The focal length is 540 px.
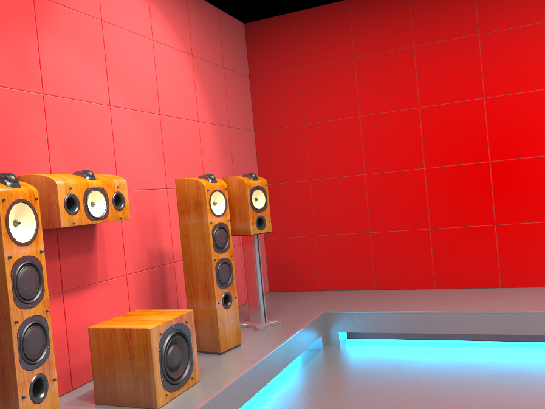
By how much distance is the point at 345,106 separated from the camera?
15.3ft

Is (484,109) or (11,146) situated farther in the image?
(484,109)

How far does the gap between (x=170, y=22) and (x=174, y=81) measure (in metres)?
0.42

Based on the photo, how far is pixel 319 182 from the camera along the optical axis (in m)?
4.77

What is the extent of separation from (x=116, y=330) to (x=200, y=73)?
7.75 ft

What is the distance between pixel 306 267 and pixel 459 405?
2296 millimetres

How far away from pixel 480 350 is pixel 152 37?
3007mm

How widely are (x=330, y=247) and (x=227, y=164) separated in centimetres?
117

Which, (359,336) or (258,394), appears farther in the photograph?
(359,336)

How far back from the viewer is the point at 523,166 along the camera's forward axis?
413cm

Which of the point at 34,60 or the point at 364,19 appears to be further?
the point at 364,19

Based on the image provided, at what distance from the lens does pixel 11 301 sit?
1.77m

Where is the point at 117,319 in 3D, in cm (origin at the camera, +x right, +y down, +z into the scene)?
(-75, 56, 262)

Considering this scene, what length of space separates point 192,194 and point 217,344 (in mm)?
881

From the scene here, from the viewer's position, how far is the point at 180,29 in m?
3.95

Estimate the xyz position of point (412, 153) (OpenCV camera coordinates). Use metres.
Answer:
(1.16, -0.42, 4.44)

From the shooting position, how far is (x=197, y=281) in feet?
10.4

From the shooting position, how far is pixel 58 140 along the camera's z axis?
2.77 m

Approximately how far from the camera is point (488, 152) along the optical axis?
13.8 ft

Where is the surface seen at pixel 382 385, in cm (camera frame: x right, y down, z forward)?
(63, 103, 308)

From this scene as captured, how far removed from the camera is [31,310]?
73.6 inches

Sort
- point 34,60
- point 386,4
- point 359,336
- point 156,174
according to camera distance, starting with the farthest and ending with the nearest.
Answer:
point 386,4 → point 359,336 → point 156,174 → point 34,60

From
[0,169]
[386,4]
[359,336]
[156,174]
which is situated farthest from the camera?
[386,4]
